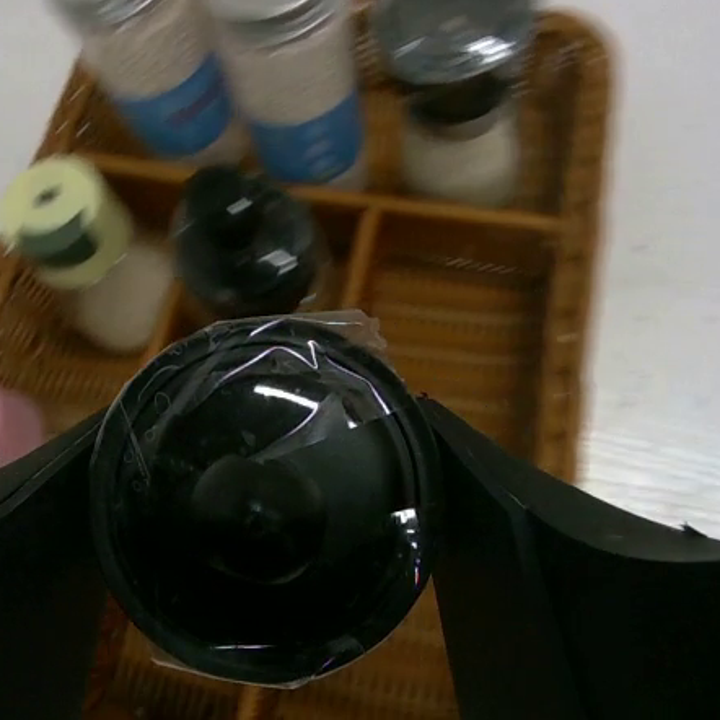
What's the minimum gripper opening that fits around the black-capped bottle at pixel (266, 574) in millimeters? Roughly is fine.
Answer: 56 millimeters.
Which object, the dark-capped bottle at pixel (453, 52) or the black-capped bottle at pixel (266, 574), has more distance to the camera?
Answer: The dark-capped bottle.
